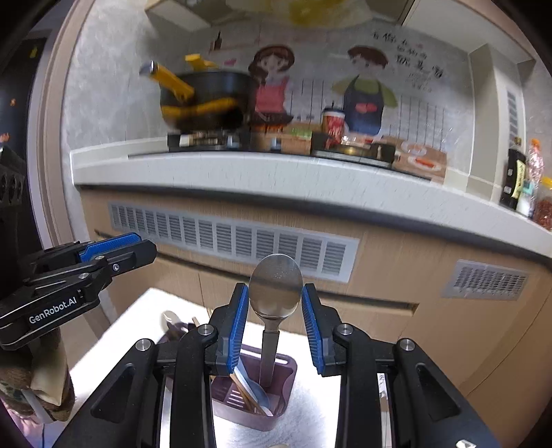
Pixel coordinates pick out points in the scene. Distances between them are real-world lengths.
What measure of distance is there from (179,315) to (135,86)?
827 millimetres

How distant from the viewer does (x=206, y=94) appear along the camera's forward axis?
427mm

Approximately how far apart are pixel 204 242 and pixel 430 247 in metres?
0.390

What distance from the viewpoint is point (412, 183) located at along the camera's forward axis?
0.224 m

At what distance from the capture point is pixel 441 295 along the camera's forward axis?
28.8cm

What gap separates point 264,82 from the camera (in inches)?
28.07

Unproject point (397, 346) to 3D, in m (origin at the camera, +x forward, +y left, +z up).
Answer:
(0.063, -0.047, -0.043)

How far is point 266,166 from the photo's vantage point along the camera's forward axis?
271 millimetres

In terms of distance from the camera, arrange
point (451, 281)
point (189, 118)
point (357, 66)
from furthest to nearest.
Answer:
point (357, 66) > point (189, 118) > point (451, 281)

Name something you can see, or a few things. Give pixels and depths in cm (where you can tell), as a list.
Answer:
- bin (248, 419)
- spoon (275, 276): 14.8 cm

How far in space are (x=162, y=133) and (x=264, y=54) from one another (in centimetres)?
56.6

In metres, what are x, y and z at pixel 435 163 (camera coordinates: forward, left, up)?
(0.636, -0.642, 0.283)

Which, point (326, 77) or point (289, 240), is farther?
point (326, 77)

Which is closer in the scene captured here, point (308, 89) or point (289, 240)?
point (289, 240)

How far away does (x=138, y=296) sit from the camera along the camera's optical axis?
0.536 m

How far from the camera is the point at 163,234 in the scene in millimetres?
402

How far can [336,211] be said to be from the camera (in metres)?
0.293

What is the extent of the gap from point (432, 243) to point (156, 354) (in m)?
0.357
